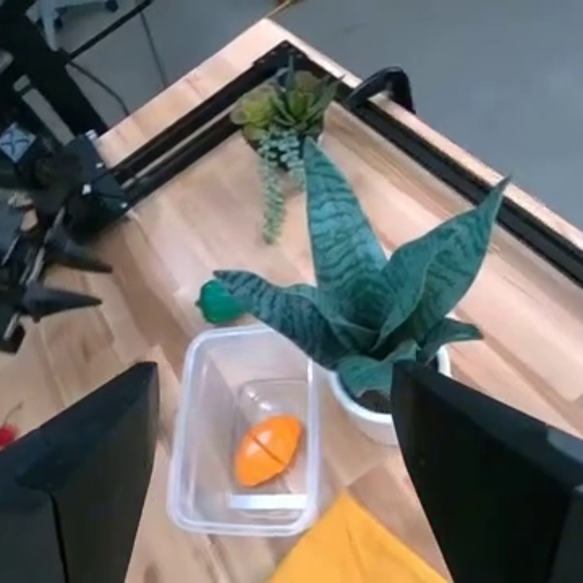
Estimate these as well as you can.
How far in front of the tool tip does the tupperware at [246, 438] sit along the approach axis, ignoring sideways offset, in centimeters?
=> approximately 31.0 centimeters
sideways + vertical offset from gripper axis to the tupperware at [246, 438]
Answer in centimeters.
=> right: 0.2 centimeters, down: 24.0 centimeters
